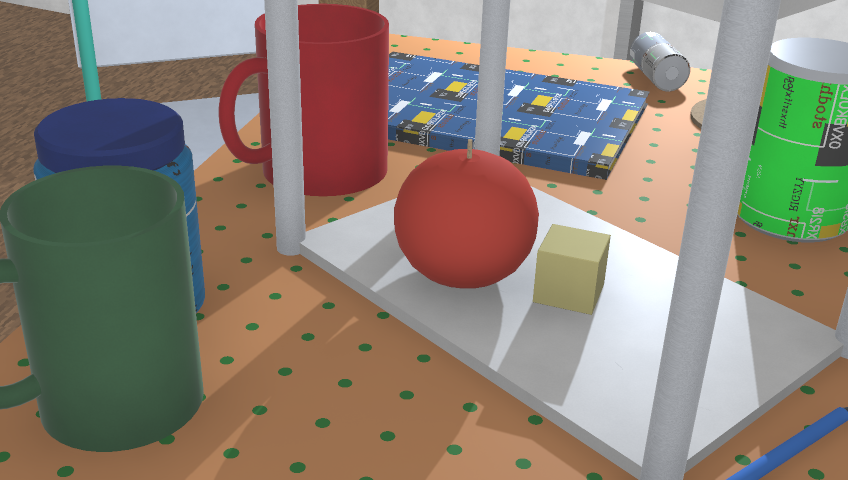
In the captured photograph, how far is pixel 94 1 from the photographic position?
186.2 centimetres

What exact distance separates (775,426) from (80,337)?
31.3 centimetres

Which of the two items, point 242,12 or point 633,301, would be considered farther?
point 242,12

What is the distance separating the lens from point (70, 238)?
45.7 cm

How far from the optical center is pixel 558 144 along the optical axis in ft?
2.348

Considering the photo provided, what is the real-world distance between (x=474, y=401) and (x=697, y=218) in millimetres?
165

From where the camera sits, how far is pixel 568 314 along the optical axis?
1.739 feet

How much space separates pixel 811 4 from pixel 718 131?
0.196 ft

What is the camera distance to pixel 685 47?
3.042 metres

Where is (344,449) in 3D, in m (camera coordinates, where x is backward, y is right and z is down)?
(-0.444, -0.035, 0.093)

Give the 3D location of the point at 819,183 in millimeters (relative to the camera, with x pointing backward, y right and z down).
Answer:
(-598, 236, -34)

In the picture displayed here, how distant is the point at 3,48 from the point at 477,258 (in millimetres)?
3577

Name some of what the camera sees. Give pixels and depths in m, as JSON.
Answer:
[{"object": "mug", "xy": [327, 99], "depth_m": 0.626}, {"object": "battery", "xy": [660, 61], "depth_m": 0.833}]

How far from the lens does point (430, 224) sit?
51.0 cm

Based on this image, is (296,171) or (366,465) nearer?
(366,465)

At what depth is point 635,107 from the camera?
783 mm

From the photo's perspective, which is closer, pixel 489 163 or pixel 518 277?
pixel 489 163

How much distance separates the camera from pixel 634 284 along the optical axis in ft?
1.832
